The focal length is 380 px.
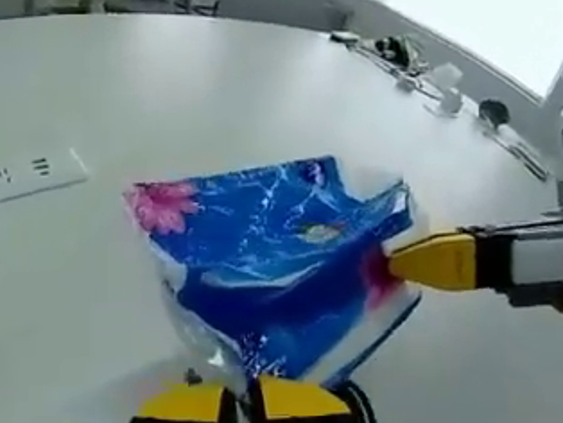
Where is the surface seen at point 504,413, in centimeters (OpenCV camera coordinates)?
(20.6, 17.9, 26.1)

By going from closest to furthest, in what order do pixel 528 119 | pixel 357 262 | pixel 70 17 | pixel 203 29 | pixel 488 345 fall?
pixel 357 262 < pixel 488 345 < pixel 70 17 < pixel 203 29 < pixel 528 119

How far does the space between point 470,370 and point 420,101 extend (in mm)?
858

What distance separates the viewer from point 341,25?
2279 millimetres

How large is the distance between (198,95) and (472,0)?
1980mm

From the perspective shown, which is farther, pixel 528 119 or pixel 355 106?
pixel 528 119

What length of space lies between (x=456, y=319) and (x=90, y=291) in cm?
32.6

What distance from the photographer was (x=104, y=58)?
529 millimetres

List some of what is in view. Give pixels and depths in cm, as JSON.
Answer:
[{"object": "white table", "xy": [196, 99], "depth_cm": 50.4}]

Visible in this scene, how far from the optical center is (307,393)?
9.6 centimetres

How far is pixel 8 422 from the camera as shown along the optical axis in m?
0.14

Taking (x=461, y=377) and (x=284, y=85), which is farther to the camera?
(x=284, y=85)

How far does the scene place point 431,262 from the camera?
0.595ft

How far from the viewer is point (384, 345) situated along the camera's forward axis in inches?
11.15

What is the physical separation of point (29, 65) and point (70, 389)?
49.1cm

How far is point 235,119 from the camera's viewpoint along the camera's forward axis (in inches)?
19.52

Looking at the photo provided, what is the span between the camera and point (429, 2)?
74.05 inches

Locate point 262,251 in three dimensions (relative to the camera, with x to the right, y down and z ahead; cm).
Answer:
(-0.7, 1.5, 14.1)
